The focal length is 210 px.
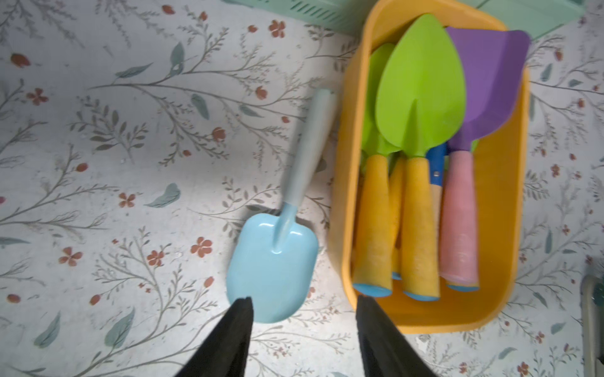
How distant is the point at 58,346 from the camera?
0.515 feet

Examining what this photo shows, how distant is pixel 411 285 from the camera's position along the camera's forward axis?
158 mm

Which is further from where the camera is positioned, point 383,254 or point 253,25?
point 253,25

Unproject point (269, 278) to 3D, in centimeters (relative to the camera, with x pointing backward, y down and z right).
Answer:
(-19.3, 7.8, -2.8)

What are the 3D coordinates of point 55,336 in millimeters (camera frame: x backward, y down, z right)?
(-157, 104, -183)

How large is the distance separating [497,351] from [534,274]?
106 mm

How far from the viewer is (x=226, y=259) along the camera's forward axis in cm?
18.7

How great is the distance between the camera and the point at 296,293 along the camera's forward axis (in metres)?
0.196

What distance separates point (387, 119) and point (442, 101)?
4.8 cm

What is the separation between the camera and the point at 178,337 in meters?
0.176

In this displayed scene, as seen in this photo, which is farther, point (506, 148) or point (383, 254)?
point (506, 148)

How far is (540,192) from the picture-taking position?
28.2cm

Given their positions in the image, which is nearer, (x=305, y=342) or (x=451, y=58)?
(x=451, y=58)

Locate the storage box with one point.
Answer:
[343,195]

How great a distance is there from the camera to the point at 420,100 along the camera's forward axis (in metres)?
0.189

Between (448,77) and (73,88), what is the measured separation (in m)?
0.302

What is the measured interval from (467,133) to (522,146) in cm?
4.7

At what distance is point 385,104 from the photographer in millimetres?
188
